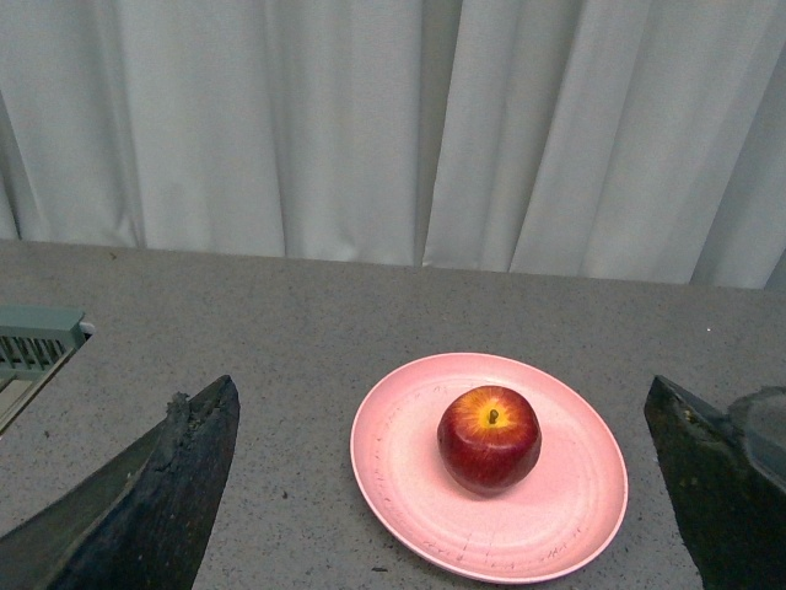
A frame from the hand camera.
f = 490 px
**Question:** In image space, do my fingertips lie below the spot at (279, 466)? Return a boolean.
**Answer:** False.

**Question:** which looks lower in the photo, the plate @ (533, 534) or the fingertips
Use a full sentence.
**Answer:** In the photo, the plate @ (533, 534) appears lower than the fingertips.

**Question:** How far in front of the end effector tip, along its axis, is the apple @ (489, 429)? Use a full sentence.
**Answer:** Depth-wise, along the approach, the apple @ (489, 429) lies in front of the fingers by 0.190 m.

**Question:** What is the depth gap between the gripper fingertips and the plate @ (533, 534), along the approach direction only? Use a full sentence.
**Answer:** The remaining forward travel before the fingers are even with the plate @ (533, 534) is 0.154 m.

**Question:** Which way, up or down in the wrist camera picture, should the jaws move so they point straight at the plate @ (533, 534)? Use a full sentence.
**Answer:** Aiming the end effector at the plate @ (533, 534) requires, in the camera image, a move down.

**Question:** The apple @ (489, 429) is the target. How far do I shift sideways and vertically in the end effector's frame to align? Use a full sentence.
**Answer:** The alignment correction needed for the apple @ (489, 429) in the tool frame is 0.063 m to the right and 0.198 m down.

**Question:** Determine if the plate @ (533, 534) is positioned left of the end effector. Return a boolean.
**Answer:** False

